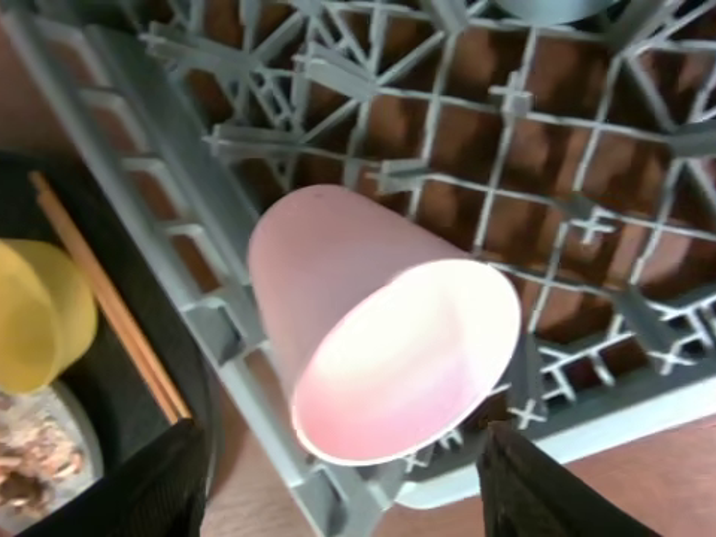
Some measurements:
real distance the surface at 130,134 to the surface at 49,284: 14.8 centimetres
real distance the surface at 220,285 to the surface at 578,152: 19.1 centimetres
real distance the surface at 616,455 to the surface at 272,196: 24.7 centimetres
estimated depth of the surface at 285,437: 22.1 centimetres
